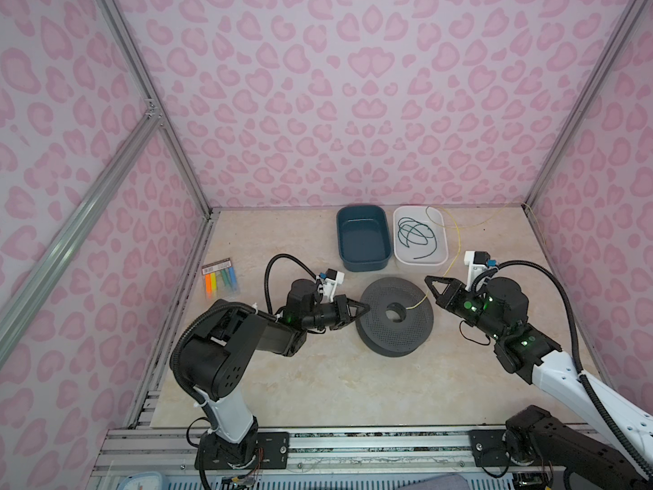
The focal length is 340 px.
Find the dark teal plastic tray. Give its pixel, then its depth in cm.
(363, 229), 117.4 cm
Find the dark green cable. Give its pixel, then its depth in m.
(397, 225), 1.133 m
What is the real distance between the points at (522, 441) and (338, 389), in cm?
40.7
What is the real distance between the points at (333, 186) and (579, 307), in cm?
85.8
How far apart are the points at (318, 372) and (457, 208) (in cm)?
76.5
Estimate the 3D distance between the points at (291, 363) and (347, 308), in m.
0.215
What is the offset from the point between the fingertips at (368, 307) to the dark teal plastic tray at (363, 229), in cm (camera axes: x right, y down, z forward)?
-0.3, -20.9, 29.6
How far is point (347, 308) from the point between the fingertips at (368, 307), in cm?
6.4
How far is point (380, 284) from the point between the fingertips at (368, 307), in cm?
7.6
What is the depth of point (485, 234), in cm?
115.8
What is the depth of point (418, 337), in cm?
85.5
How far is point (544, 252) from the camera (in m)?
1.157
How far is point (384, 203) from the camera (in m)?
1.260
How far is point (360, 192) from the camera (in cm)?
122.6
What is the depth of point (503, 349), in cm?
59.6
